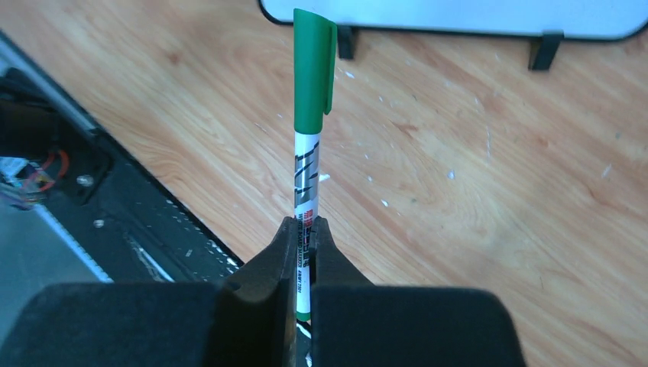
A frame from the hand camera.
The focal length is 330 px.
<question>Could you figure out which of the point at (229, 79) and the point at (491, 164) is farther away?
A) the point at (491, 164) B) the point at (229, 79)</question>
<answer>B</answer>
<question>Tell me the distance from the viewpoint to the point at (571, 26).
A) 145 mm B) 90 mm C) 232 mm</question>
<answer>C</answer>
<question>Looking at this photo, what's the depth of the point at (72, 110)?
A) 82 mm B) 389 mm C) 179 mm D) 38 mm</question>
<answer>B</answer>
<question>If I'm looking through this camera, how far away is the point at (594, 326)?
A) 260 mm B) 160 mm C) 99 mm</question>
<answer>A</answer>
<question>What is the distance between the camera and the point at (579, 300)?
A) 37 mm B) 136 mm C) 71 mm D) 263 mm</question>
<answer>D</answer>
